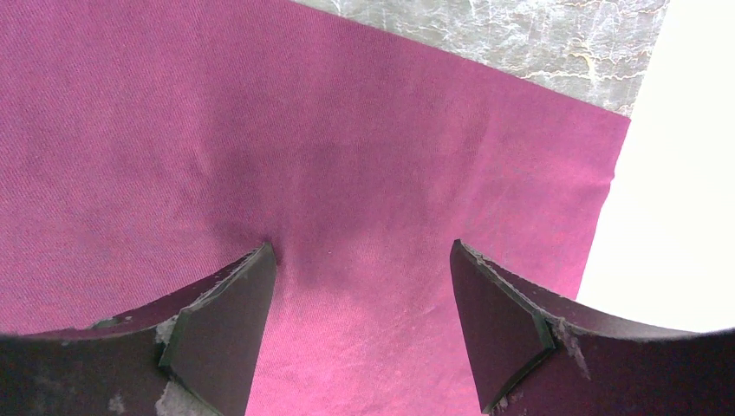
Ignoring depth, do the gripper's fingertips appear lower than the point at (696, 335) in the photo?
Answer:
no
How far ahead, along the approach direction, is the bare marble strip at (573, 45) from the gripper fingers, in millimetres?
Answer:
approx. 99 millimetres
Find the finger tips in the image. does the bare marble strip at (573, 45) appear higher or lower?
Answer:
higher
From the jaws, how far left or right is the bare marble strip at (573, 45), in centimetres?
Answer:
10 centimetres to the right
